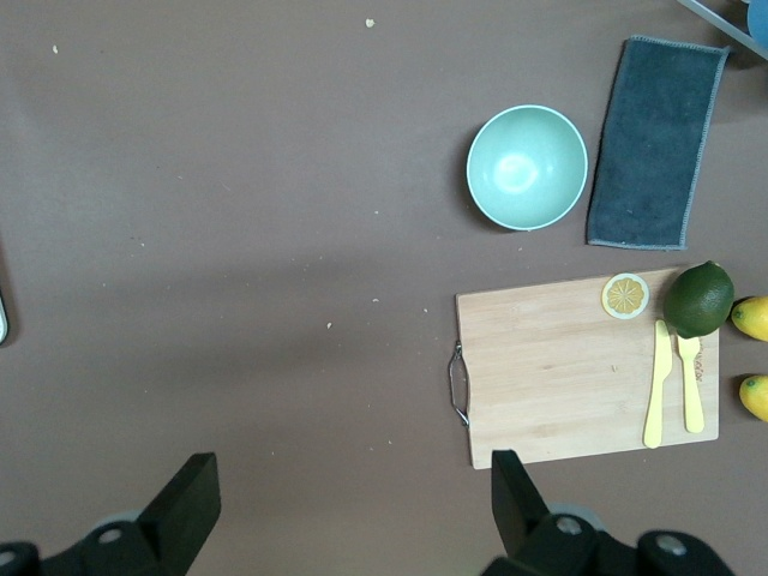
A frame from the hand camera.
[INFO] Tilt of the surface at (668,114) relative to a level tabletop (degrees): 1°
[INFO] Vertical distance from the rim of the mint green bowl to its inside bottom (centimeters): 4 centimeters
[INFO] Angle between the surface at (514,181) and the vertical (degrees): 87°
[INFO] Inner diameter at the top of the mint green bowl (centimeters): 12 centimeters
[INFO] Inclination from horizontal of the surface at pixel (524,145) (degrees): 19°
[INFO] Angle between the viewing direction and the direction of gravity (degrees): 10°
